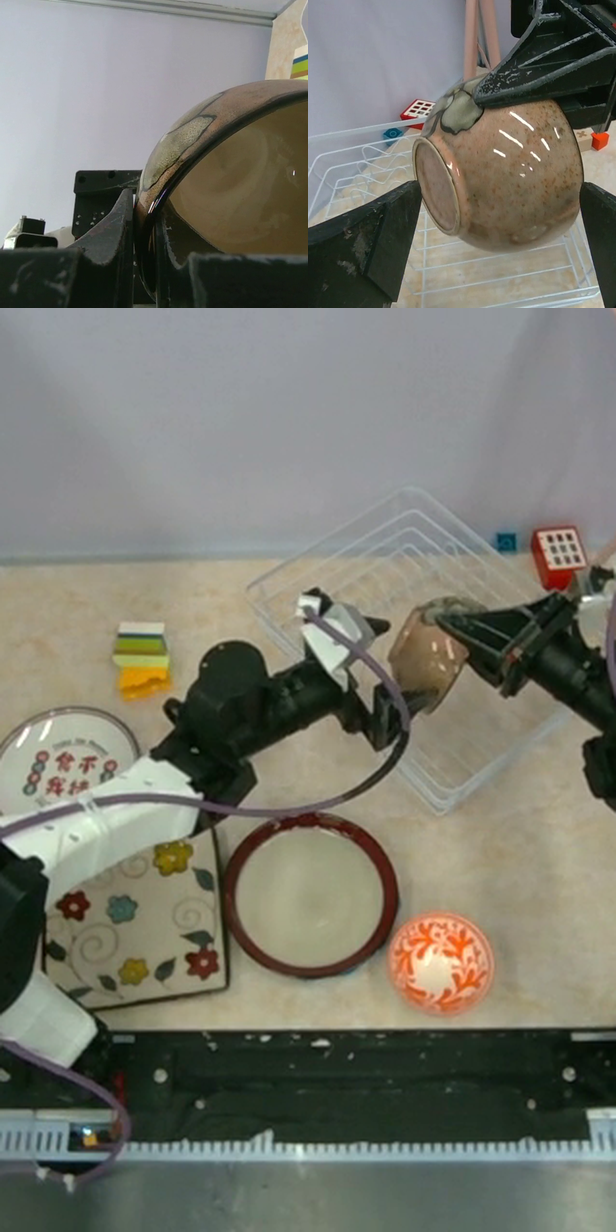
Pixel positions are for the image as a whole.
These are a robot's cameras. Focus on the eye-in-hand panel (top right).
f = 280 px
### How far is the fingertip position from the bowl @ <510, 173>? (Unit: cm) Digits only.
1.3

